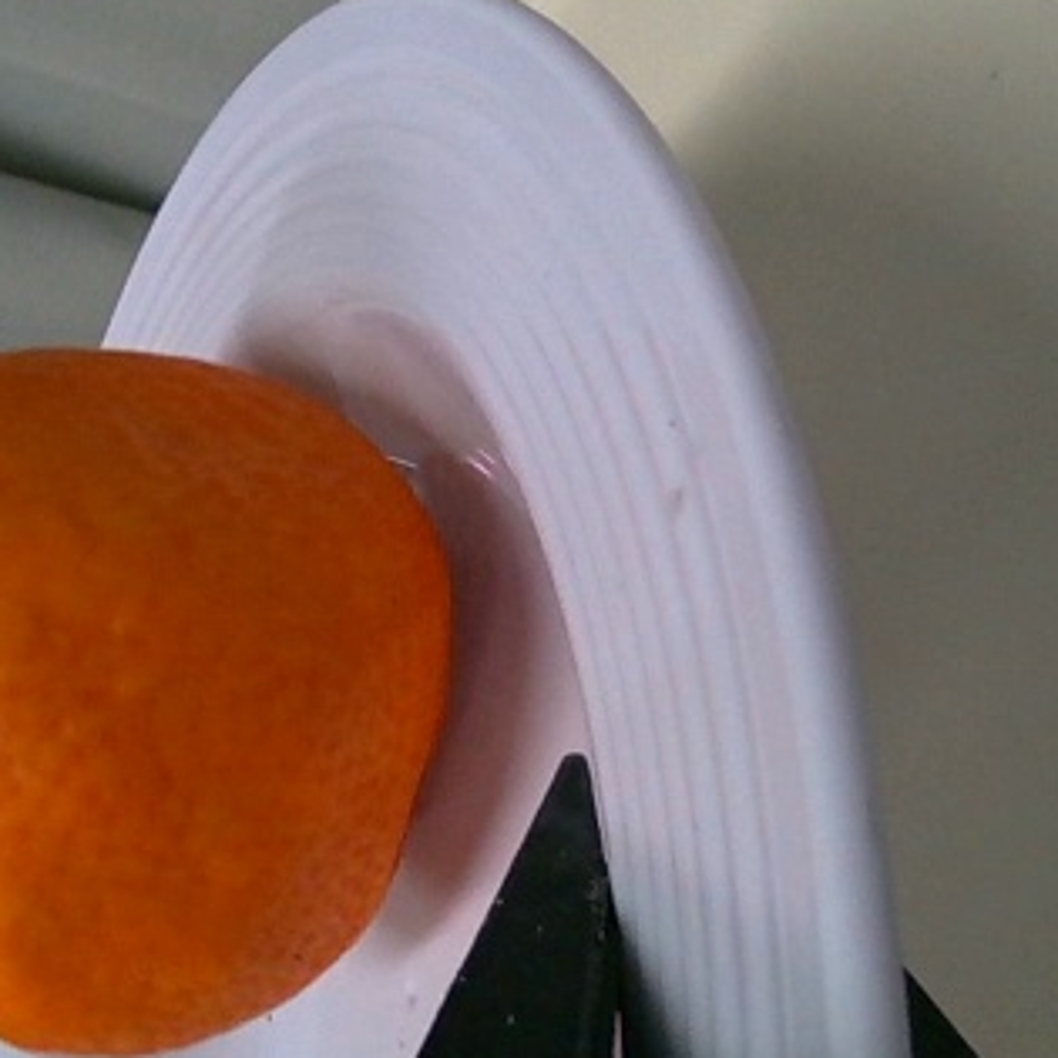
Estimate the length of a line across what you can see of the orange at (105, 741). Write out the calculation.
Real size ≈ 6.6 cm
Opposite edges: (74, 1053), (144, 358)
Size in the image = √((144 − 74)² + (1053 − 358)²) = 699 px
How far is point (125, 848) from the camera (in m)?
0.11
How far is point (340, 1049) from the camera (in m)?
0.17
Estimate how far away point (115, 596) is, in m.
0.11
